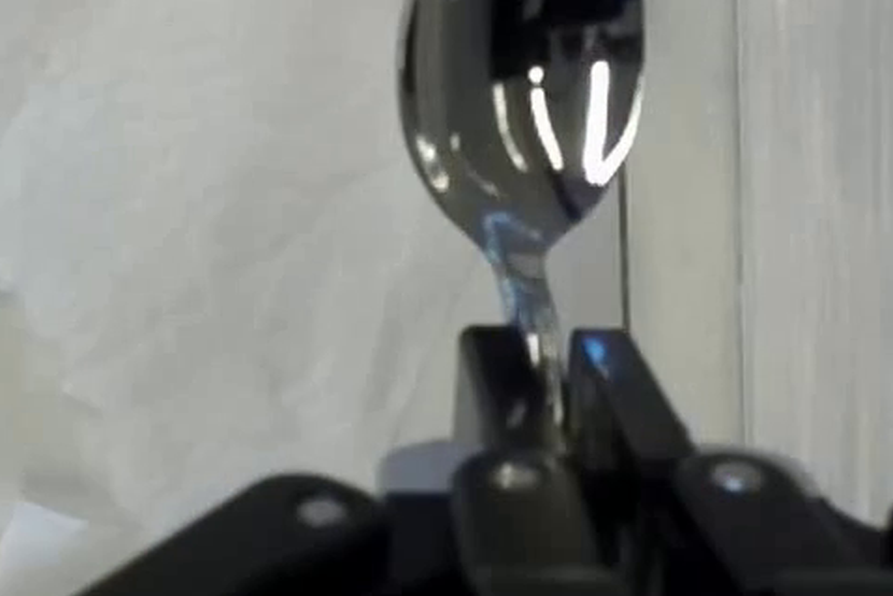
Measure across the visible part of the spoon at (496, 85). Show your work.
Physical size ≈ 3.3 cm
Endpoints: (399, 76), (641, 99)
Size in the image = √((641 - 399)² + (99 - 76)²) = 243 px
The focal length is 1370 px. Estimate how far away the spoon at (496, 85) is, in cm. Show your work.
Distance from the camera = focal length · physical size / size in the image = 1370 · 3.3 / 243 = 18.6 cm
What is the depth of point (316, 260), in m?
0.281
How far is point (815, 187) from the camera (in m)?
0.300
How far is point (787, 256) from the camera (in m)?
0.311
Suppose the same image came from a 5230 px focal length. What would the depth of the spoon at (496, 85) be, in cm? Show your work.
Distance from the camera = focal length · physical size / size in the image = 5230 · 3.3 / 243 = 71.0 cm
